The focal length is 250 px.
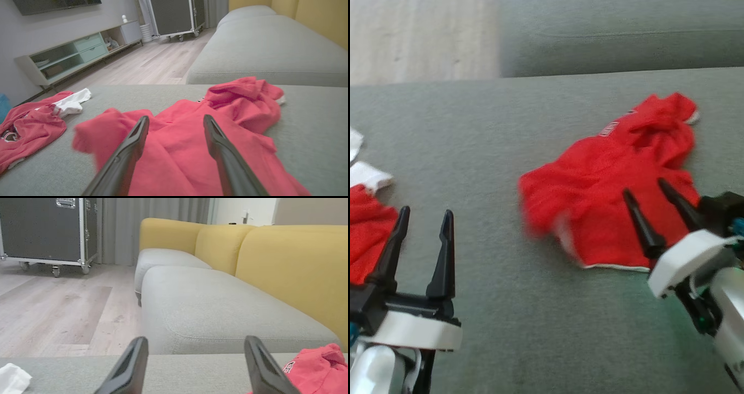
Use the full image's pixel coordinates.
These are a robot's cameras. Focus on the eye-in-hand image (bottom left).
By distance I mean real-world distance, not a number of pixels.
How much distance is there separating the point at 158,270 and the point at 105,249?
228.5 cm

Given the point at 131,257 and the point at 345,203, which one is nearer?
the point at 345,203

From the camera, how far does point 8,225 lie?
2295 mm

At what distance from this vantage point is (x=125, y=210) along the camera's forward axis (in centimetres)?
343.0

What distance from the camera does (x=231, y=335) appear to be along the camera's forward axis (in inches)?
24.50

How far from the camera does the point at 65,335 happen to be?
129.5 centimetres

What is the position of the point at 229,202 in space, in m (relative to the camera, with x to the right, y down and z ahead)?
(0.611, -1.004, 2.748)

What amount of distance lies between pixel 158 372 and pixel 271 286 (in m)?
1.011

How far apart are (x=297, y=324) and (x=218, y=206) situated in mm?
2740

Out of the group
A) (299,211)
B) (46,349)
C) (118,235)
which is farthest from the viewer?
(118,235)

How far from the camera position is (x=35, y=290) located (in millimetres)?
2004

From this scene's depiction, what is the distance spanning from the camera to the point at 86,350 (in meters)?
1.161

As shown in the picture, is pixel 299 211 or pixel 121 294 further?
pixel 121 294

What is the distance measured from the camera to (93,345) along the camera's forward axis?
1.200 meters

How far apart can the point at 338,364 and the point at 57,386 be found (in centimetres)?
37.7

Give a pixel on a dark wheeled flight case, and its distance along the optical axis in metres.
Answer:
[37,198], 2.275 metres

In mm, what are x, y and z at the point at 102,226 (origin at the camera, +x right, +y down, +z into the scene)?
(-932, -902, 3437)

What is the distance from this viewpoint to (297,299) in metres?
0.994
